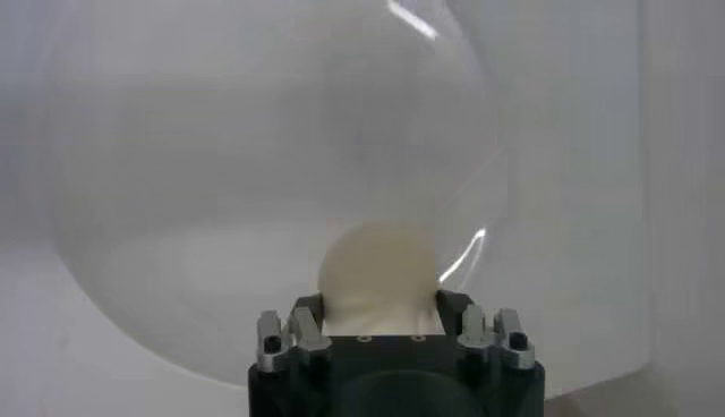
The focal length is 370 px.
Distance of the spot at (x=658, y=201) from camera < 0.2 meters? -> no
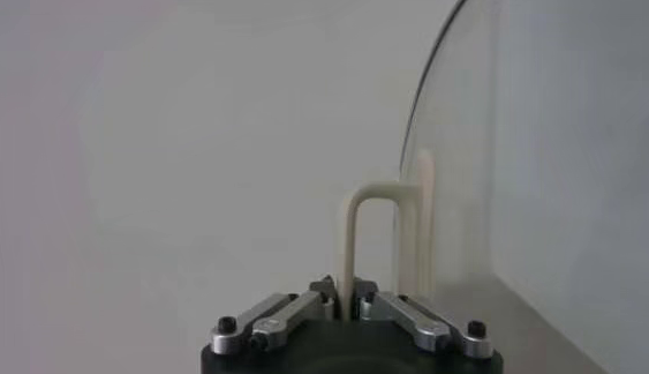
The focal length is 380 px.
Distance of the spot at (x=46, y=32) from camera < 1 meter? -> yes
